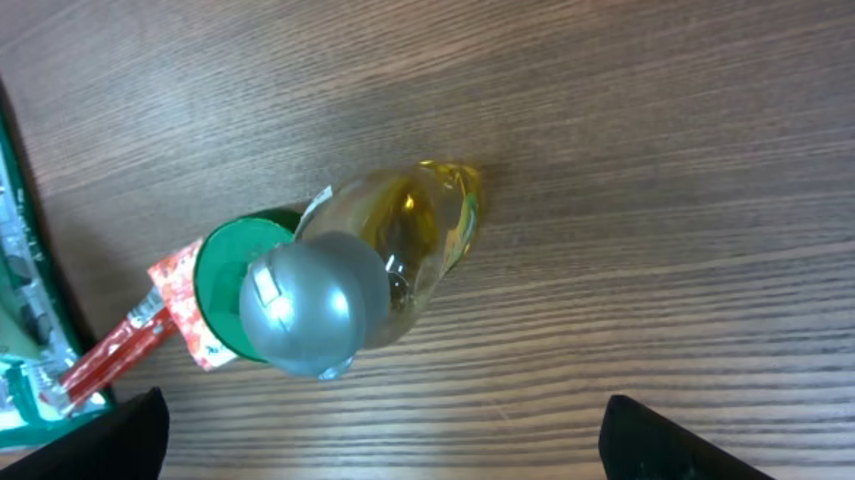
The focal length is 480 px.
left/right + up/down from the tool axis to the bottle at pixel (337, 289)
I need it in cm. Round it.
Shift it 1 centimetre left and 2 centimetres up.
depth from camera for the bottle at pixel (337, 289)
I need it in cm. Round it.
10 centimetres, roughly.
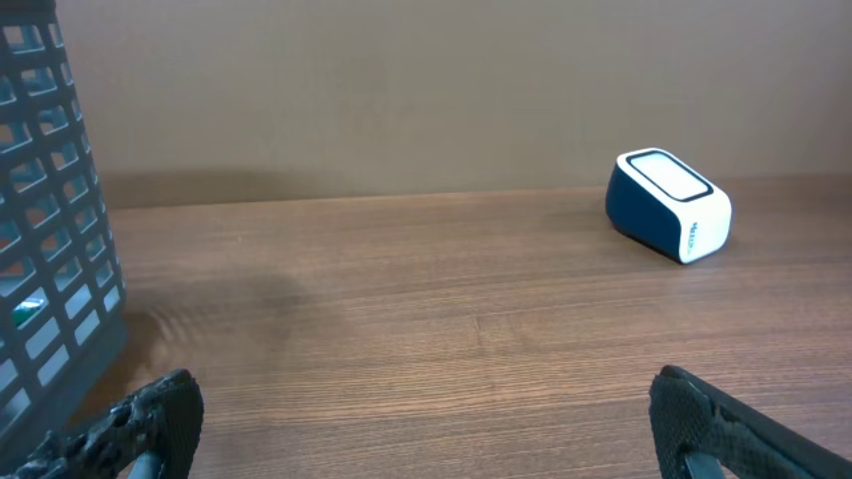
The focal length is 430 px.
depth from camera for the white barcode scanner at pixel (667, 205)
I need it in cm. Round it.
45 centimetres, roughly.
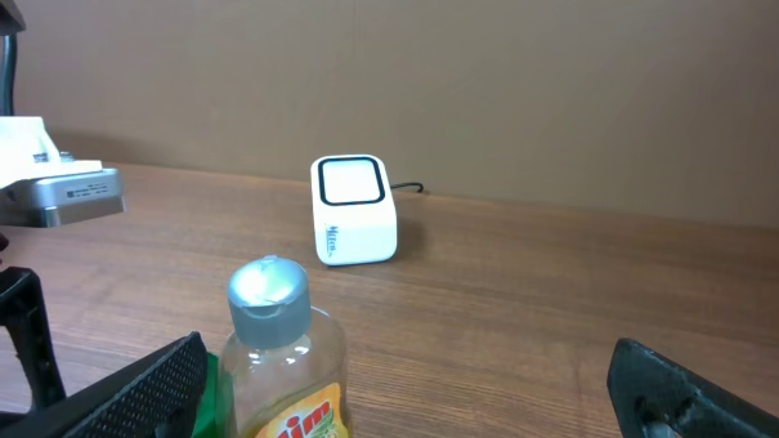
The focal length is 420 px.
depth from camera for the bottle at pixel (281, 371)
I need it in cm. Round it.
17 centimetres, roughly.
